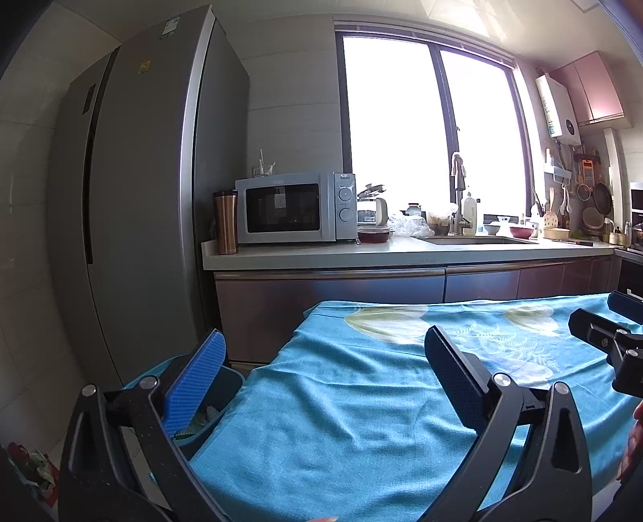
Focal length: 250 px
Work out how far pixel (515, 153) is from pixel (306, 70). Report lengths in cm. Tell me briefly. Just about 151.5cm.
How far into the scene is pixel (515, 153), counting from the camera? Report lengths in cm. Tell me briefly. Looks like 126.1cm.
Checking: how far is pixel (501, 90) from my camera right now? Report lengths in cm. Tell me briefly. 115.7cm.
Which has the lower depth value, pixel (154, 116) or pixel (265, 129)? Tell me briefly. Pixel (154, 116), by the look of it.
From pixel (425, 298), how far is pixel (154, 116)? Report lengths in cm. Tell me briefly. Estimated: 101.9cm.
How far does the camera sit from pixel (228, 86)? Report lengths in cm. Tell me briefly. The camera is 80.0cm from pixel (228, 86).
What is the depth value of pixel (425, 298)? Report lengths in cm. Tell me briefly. Estimated at 70.7cm.
